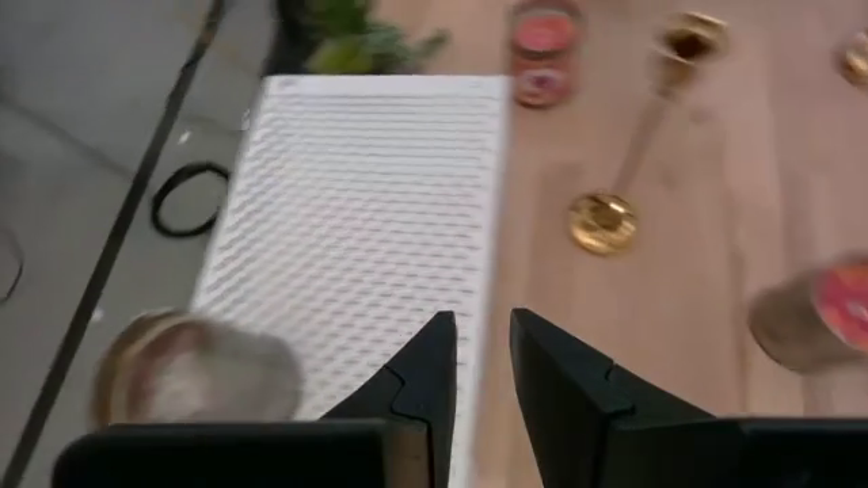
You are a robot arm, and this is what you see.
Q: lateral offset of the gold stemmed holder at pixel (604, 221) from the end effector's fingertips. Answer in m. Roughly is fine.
Right 0.15 m
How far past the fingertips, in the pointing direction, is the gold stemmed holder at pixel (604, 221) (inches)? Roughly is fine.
12 in
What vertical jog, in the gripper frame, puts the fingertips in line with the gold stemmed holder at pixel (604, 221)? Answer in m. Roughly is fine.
Down 0.07 m
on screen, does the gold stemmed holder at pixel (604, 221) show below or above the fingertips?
Above
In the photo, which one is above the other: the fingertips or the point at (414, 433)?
The fingertips
